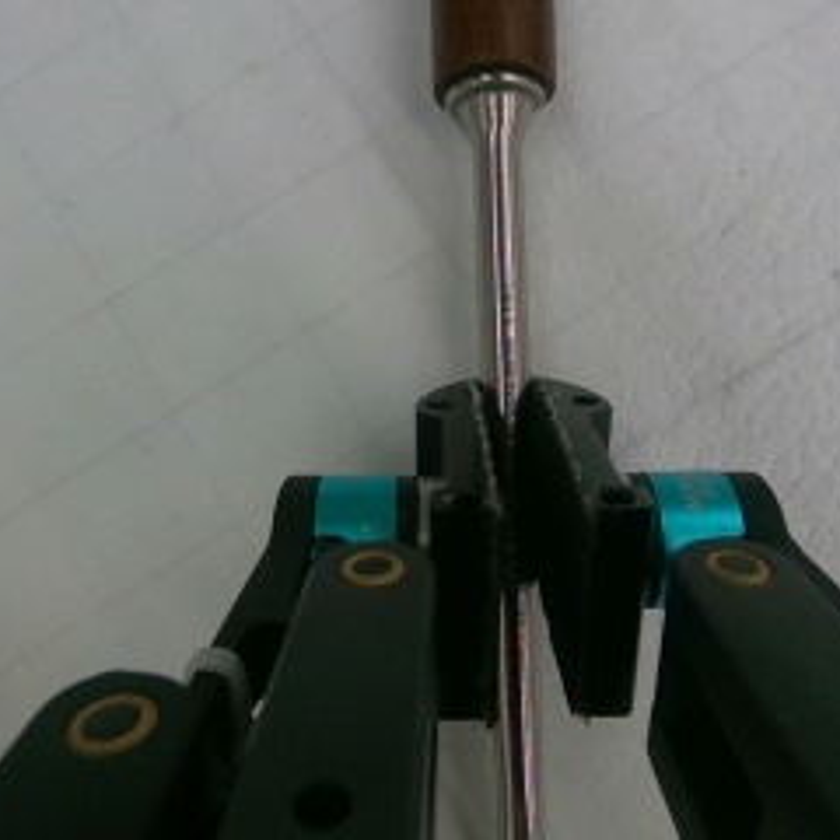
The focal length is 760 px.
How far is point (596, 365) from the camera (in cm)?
11.2
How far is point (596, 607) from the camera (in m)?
0.072
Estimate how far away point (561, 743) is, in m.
0.107
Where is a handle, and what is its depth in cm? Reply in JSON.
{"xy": [491, 47], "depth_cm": 9.0}
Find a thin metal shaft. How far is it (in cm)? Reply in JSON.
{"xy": [498, 229], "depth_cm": 9.8}
